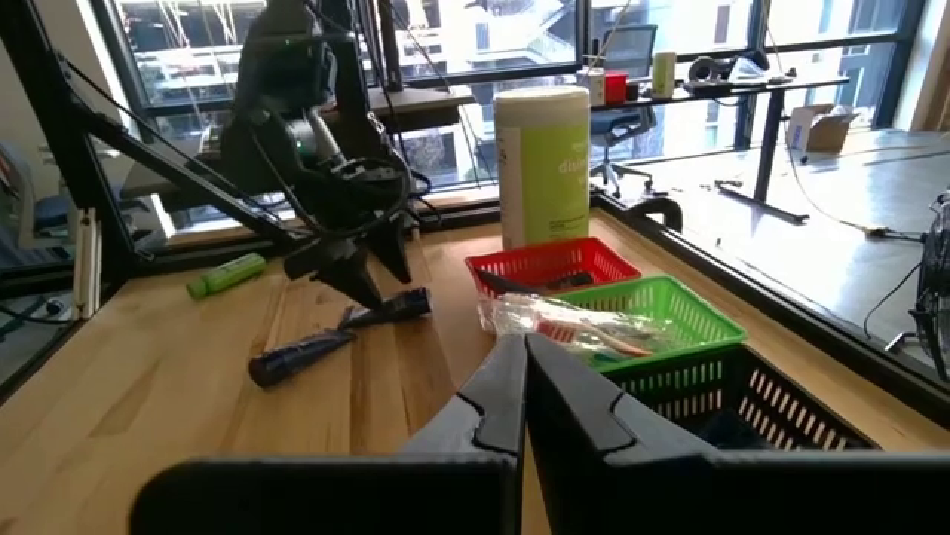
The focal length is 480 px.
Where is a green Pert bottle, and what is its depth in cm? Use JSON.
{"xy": [245, 266], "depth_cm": 63.8}
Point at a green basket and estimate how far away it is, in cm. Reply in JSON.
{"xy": [655, 297], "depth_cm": 44.2}
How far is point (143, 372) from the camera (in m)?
0.463
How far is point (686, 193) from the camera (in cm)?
346.8
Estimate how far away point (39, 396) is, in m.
0.440
